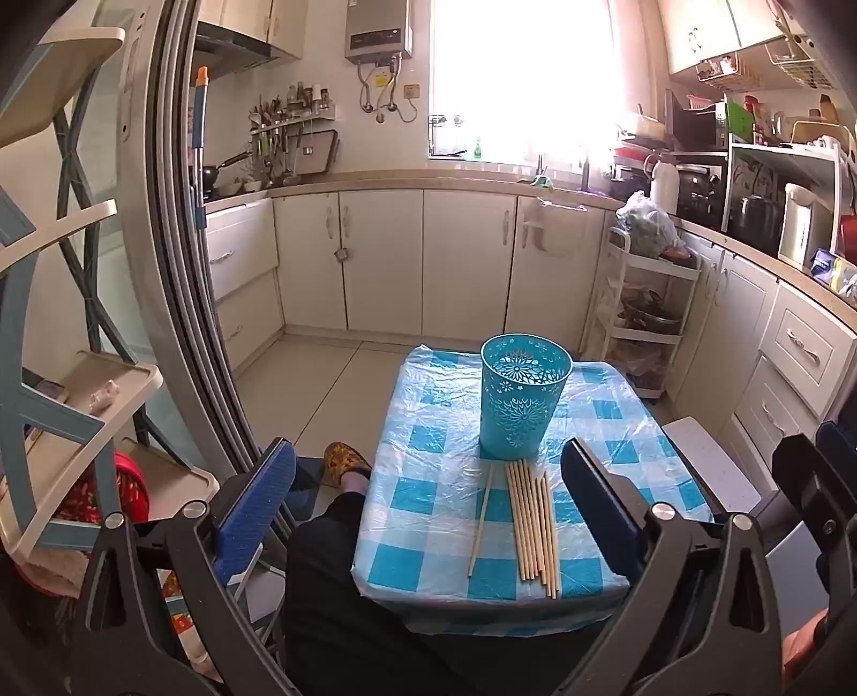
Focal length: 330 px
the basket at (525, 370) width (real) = 4.2 inches
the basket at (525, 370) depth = 20.0 inches
